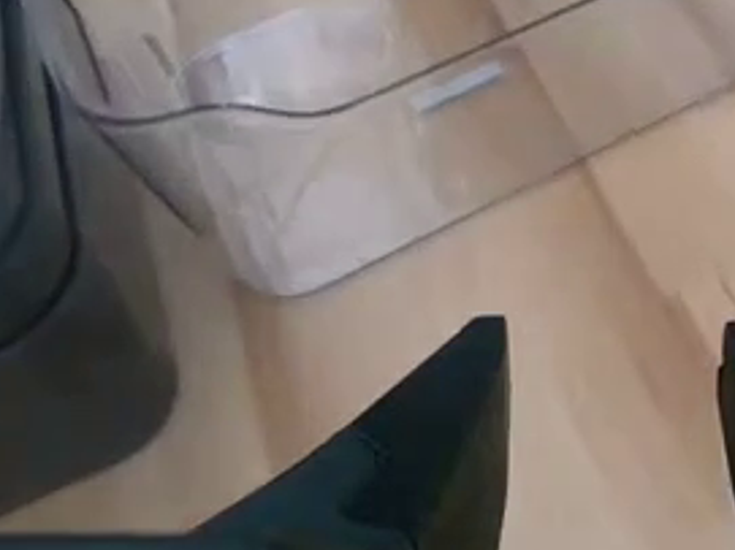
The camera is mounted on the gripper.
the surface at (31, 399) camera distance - 0.26 m
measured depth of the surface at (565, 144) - 0.32 m
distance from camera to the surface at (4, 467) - 0.28 m
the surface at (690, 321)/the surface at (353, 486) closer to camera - The surface at (353, 486)
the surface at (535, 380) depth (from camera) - 0.28 m
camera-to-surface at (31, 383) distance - 0.25 m
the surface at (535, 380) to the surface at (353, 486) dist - 0.22 m
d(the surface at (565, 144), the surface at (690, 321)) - 0.08 m
